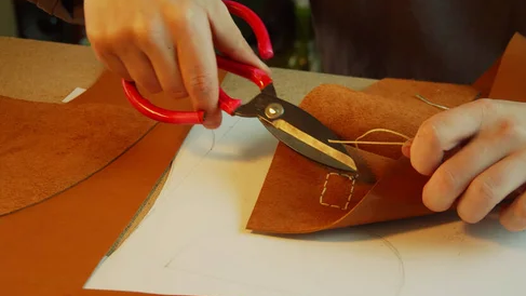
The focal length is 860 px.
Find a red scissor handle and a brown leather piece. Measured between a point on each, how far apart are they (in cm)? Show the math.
Red scissor handle: at (221, 65), depth: about 65.6 cm
Brown leather piece: at (377, 165), depth: about 60.2 cm
Difference in the image plane: about 13.7 cm
Depth difference = 65.6 - 60.2 = 5.4 cm
Straight-line distance = sqrt(difference in the image plane^2 + depth difference^2) = sqrt(13.7^2 + 5.4^2) = 14.7 cm
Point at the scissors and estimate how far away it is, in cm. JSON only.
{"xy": [258, 106], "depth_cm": 62.2}
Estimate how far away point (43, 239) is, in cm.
57.2
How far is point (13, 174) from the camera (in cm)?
61.8
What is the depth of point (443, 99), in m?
0.697
